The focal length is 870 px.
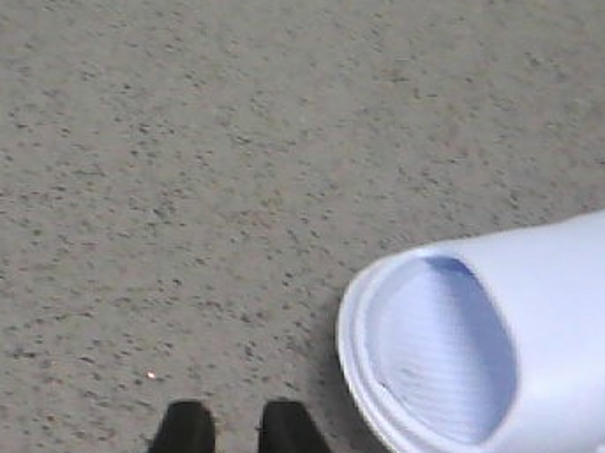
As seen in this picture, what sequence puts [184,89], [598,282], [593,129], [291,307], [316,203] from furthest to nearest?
[593,129], [184,89], [316,203], [291,307], [598,282]

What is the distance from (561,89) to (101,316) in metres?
0.266

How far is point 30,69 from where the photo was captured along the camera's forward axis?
1.223ft

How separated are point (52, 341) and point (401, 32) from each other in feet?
0.830

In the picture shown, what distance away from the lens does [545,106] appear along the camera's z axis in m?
0.432

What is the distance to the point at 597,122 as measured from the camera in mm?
431

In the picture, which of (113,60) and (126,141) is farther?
(113,60)

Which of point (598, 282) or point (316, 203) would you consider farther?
point (316, 203)

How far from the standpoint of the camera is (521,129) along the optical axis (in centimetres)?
41.5

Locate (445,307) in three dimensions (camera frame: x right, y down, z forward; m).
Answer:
(0.050, 0.029, 0.311)

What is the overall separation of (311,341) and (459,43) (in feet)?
0.697

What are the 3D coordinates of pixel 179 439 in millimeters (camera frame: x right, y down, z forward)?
(-14, 24, 98)

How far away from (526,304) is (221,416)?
0.340 feet

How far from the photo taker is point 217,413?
0.281m

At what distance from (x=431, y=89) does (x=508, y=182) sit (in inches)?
2.57

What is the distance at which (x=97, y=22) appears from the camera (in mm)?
405

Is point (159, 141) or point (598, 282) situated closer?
point (598, 282)

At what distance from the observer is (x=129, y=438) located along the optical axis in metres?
0.269

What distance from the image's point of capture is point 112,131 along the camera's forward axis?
1.176ft

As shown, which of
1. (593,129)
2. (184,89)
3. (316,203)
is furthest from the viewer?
(593,129)

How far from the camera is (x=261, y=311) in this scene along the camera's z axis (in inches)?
12.30

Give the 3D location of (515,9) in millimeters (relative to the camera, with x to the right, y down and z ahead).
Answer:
(116, -119, 487)

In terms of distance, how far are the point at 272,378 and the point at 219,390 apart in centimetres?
1.9
